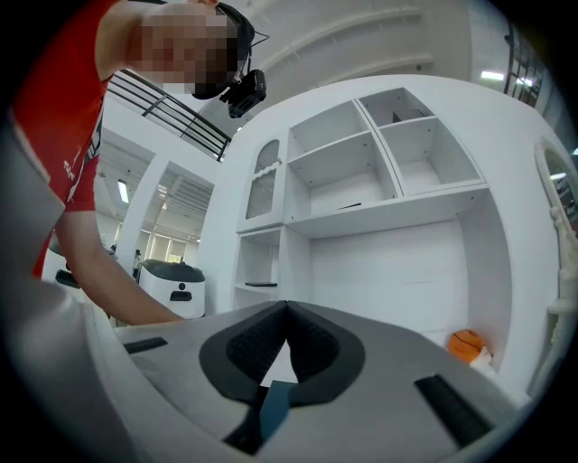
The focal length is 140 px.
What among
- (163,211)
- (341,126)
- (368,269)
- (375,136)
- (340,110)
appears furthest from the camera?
(163,211)

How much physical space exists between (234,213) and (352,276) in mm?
1084

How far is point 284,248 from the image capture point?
478mm

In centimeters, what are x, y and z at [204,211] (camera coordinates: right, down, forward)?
(-193.7, -43.5, 278.5)

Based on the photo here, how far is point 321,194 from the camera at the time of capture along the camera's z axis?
70.8cm

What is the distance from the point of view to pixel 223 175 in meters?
1.742

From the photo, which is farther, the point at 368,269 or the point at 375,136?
the point at 368,269

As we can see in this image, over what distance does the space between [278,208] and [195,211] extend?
3130mm

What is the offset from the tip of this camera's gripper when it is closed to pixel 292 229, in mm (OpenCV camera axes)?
(15, -57, 430)

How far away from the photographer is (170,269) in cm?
76.4

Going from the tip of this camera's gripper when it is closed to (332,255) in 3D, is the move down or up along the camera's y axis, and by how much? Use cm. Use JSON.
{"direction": "down", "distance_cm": 5.9}

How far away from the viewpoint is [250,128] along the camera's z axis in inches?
72.78

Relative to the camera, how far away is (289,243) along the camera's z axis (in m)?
0.505

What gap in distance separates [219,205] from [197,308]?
1.098 meters

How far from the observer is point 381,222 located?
0.424 m

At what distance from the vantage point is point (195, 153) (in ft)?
5.174

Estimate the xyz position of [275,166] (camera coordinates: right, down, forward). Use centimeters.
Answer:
(-6.8, -30.4, 61.6)

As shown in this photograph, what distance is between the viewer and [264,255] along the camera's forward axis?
2.393ft

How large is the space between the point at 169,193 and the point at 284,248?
9.599 ft

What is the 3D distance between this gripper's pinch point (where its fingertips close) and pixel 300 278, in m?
0.454

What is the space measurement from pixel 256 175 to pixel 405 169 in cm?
75.0

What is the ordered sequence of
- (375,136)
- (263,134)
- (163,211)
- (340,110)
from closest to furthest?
(375,136)
(340,110)
(263,134)
(163,211)

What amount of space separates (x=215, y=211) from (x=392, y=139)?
1.718 metres

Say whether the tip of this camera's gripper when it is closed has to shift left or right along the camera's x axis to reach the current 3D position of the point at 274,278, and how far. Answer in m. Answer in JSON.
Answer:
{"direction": "left", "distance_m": 0.081}

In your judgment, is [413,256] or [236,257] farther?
[236,257]

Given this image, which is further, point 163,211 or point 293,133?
point 163,211

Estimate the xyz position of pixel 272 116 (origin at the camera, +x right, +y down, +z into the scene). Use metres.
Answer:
(-0.244, -1.570, 1.548)
